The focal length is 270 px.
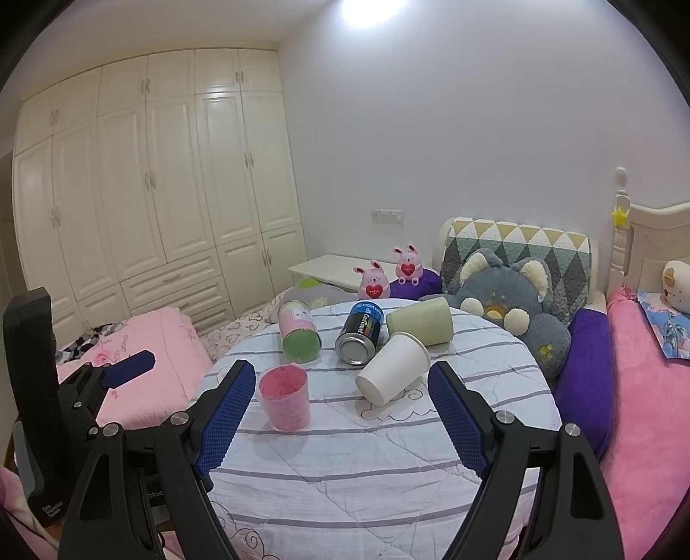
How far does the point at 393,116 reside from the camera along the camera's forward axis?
4.100 ft

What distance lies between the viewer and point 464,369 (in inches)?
14.29

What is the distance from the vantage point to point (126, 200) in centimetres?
130.8

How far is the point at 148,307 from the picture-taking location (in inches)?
61.98

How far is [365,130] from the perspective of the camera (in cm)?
142.7

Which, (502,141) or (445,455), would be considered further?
(502,141)

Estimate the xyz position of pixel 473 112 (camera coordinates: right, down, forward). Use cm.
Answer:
(62.9, -86.0, 91.5)

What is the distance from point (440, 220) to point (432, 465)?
131.0cm

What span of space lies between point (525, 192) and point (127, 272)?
7.883ft

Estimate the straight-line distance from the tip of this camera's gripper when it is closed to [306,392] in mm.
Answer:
198

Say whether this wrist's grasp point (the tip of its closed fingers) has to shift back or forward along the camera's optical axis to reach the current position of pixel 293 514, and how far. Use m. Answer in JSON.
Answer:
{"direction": "forward", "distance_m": 0.065}

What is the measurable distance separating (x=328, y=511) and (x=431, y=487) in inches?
4.14

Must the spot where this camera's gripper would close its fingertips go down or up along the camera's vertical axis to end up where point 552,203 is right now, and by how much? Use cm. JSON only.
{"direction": "up", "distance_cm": 43.1}

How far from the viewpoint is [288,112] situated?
1882 millimetres

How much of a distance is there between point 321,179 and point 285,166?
0.430 meters

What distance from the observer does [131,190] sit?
131.8 cm

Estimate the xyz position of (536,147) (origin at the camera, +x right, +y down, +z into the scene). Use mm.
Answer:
(841, -635, 772)

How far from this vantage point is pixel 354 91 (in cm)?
134.4

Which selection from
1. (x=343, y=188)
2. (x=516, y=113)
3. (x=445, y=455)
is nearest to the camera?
(x=445, y=455)

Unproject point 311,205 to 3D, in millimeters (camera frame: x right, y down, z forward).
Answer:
(-238, -749, 2125)

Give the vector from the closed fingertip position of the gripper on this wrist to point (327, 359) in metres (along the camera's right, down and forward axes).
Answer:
(-0.022, 0.075, 0.318)

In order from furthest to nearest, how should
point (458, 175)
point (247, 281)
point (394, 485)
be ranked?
1. point (247, 281)
2. point (458, 175)
3. point (394, 485)

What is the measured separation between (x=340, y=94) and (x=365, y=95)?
9.13 inches

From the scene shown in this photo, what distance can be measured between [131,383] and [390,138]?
1720 mm

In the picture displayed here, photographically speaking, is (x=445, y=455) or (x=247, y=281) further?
(x=247, y=281)

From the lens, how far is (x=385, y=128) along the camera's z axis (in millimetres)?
1321

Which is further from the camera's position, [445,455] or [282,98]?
[282,98]
